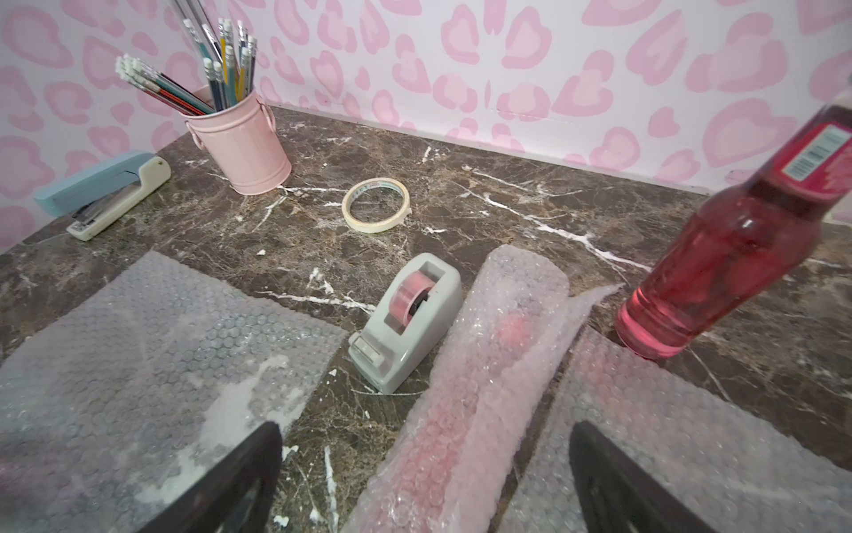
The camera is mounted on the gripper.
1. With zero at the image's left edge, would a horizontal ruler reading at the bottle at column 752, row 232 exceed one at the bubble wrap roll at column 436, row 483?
yes
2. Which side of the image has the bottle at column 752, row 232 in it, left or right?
right
